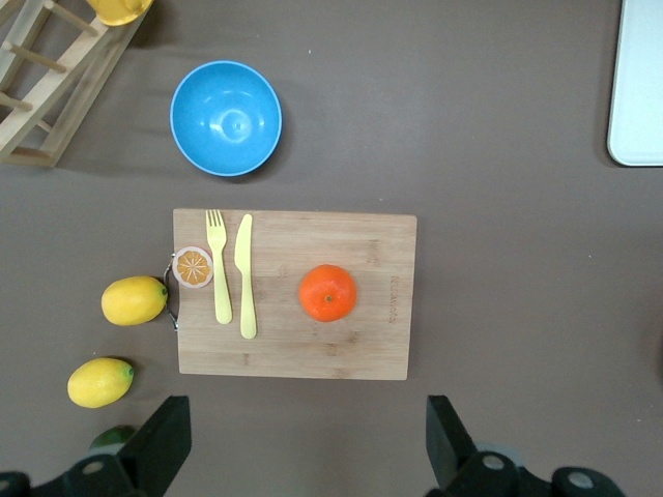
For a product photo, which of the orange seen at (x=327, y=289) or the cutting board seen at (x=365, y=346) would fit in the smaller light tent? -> the orange
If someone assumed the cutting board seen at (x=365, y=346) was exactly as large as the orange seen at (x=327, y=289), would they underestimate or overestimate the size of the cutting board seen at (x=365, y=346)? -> underestimate
